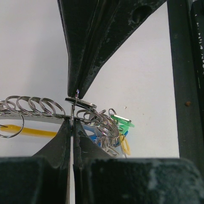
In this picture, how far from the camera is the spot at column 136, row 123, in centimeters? 27.6 cm
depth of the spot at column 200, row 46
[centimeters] 30.9 cm
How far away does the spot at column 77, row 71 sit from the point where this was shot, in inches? 4.4 in
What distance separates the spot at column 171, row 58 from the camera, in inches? 12.3 in
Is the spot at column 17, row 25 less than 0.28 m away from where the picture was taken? No
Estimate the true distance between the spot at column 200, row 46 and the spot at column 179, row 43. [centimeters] 3.6 cm
